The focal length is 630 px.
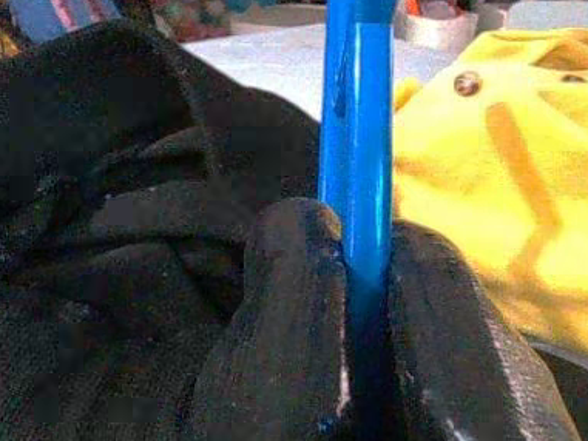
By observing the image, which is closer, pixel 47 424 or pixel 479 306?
pixel 479 306

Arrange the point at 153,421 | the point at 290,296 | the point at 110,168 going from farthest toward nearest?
the point at 110,168
the point at 153,421
the point at 290,296

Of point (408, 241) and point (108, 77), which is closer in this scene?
point (408, 241)

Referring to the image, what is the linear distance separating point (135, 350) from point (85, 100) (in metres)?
0.093

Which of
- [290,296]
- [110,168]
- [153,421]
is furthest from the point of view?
[110,168]

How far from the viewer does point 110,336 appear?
0.703ft

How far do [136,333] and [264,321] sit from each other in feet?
0.532

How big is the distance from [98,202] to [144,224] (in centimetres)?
2.1

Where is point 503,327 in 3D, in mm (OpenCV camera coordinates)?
(23, 12, 69)

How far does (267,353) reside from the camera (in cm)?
6.4

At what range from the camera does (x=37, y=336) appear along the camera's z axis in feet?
0.687

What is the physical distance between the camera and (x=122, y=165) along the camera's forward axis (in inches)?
9.42

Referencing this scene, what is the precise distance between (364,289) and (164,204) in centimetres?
16.9

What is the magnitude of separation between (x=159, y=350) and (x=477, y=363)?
0.159 m

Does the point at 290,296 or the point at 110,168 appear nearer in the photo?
the point at 290,296

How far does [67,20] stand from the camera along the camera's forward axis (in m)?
1.629

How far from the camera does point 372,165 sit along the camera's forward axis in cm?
8.1

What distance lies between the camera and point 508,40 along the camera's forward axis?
0.999 feet

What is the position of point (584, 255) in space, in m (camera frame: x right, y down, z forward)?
(0.096, 0.011, 0.205)

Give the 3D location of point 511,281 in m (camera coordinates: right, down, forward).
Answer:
(0.076, 0.021, 0.217)

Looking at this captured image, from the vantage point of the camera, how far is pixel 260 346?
0.065 m

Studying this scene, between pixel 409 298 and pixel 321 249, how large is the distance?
1.2 cm

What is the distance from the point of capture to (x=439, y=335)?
0.066m
